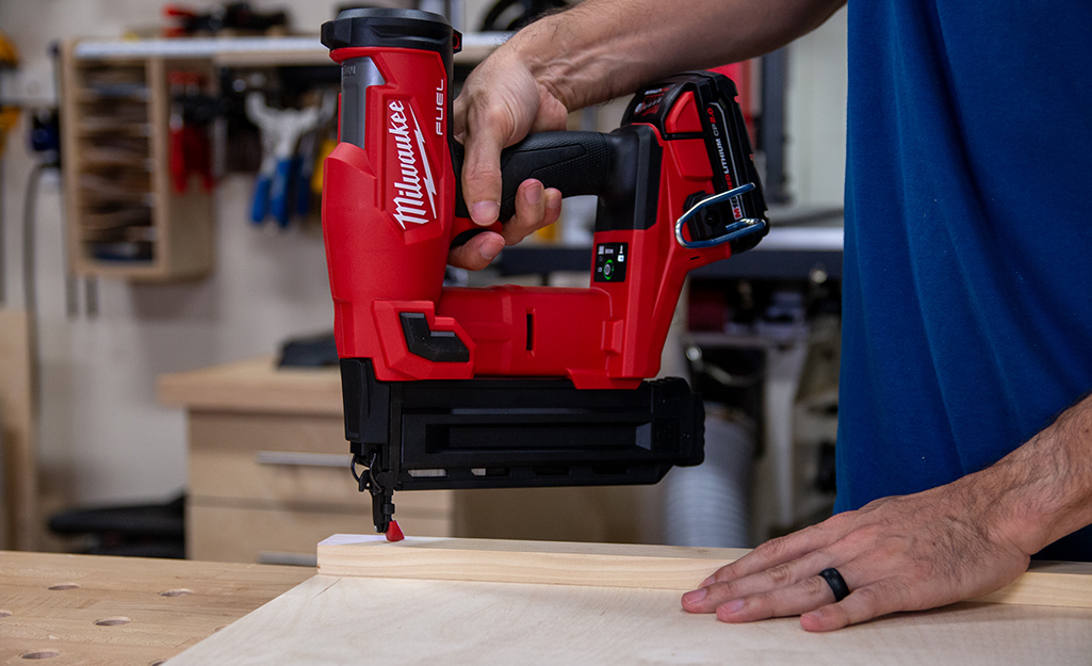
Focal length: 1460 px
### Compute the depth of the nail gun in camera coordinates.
~87.9 cm

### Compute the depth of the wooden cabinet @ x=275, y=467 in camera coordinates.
~159.7 cm

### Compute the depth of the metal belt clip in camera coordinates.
~91.8 cm

